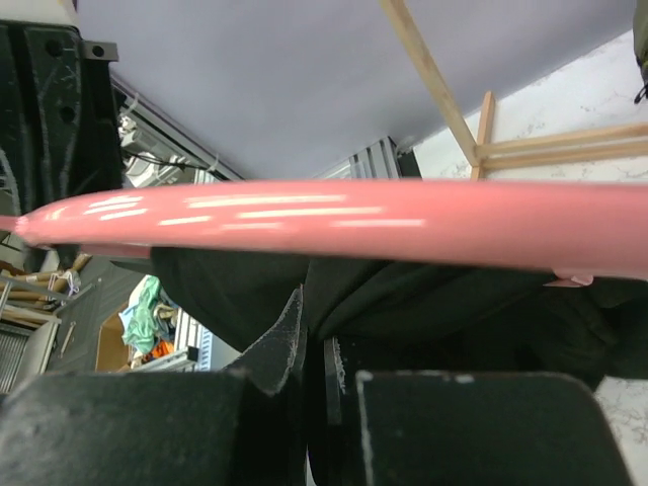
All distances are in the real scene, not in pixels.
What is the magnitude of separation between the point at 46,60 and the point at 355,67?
0.53m

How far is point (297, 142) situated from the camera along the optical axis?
77.7cm

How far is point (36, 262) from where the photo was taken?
18.8 centimetres

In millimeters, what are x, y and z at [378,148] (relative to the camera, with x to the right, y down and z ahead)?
(110, -188, 778)

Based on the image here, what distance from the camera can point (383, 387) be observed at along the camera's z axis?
0.110ft

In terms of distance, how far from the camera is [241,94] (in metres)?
0.68

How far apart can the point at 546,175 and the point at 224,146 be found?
56.1 cm

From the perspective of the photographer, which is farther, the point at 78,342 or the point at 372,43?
the point at 78,342

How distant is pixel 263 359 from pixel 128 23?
0.65 m

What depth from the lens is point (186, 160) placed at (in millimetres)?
757

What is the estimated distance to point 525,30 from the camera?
0.61 metres

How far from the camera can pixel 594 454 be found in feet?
0.10

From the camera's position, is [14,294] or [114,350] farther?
[14,294]

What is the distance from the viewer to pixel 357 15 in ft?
1.91

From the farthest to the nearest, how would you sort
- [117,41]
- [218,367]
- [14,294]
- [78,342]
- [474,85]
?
[14,294]
[78,342]
[218,367]
[474,85]
[117,41]

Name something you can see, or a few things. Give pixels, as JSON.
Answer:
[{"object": "hanger", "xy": [354, 229]}]

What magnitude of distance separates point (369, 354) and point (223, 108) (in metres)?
0.69

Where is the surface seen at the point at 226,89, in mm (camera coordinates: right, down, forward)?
(-162, -262, 669)
